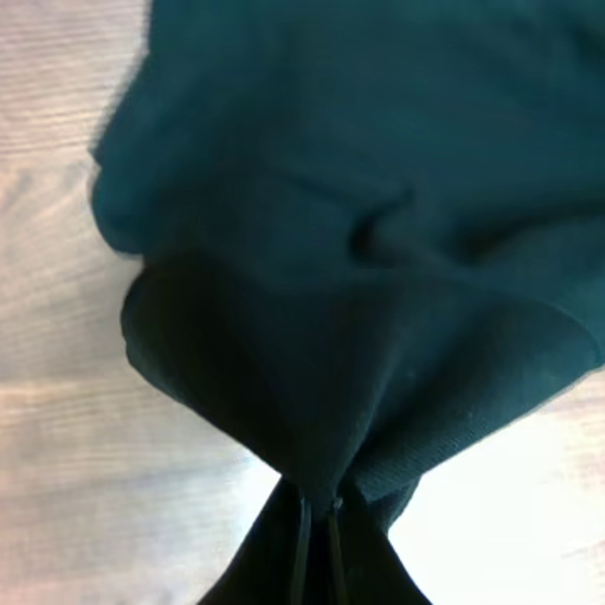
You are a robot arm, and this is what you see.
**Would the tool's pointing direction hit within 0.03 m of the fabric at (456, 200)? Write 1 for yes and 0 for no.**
0

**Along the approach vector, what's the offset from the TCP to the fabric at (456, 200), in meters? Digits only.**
0.233

